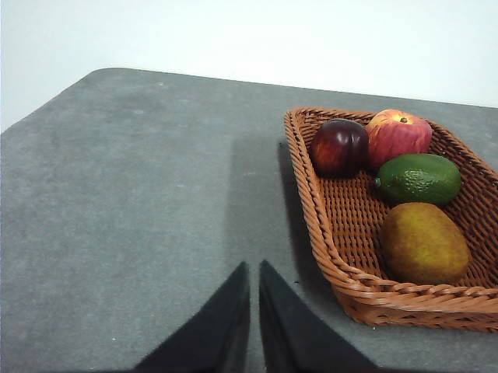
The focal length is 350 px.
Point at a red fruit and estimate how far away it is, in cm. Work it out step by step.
Position in the image: (339, 144)
Endpoints: (338, 119), (338, 176)
Size in the image = 176 − 119 = 57 px
Actual size ≈ 6.2 cm
Distance from the camera = focal length × actual size ÷ size in the image = 350 × 6.2 ÷ 57 = 38.1 cm
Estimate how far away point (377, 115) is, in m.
0.406
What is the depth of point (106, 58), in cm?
67.5
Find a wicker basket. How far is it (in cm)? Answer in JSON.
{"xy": [345, 211], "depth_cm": 34.7}
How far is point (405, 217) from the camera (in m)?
0.273
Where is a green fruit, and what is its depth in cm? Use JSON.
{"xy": [410, 178], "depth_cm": 33.6}
